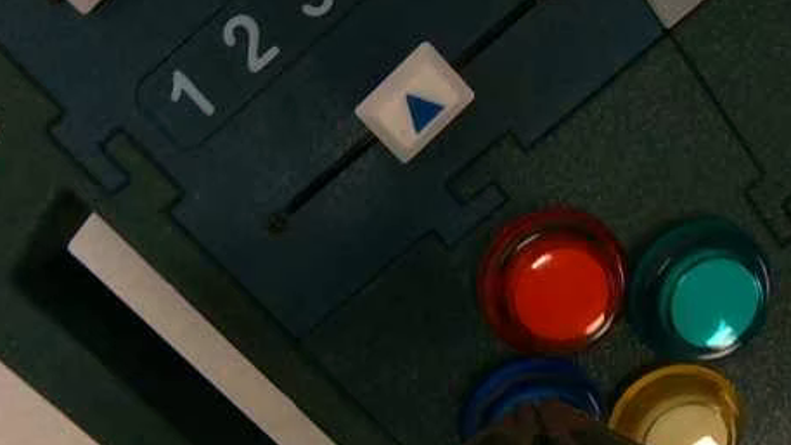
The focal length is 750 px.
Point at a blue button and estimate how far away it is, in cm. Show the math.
Position in the image: (504, 386)
Opposite edges: (464, 403), (591, 380)
Apparent size = √((591 - 464)² + (403 - 380)²) = 129 px
Actual size ≈ 2.8 cm
Depth = focal length × actual size / apparent size = 750 × 2.8 / 129 = 16.3 cm
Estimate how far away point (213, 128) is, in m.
0.142
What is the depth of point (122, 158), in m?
0.141
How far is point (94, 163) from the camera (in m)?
0.141
